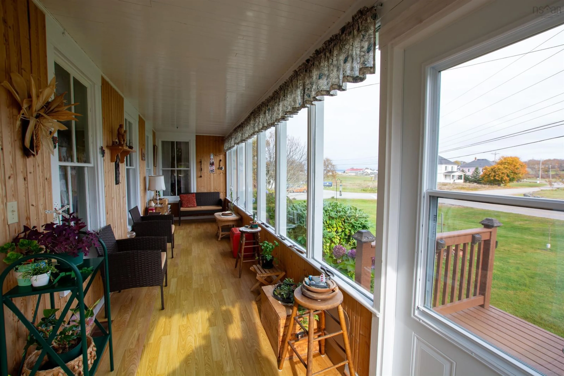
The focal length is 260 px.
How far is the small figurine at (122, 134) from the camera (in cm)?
322.9
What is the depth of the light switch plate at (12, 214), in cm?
140.8
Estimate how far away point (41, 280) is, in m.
1.322
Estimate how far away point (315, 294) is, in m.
1.654
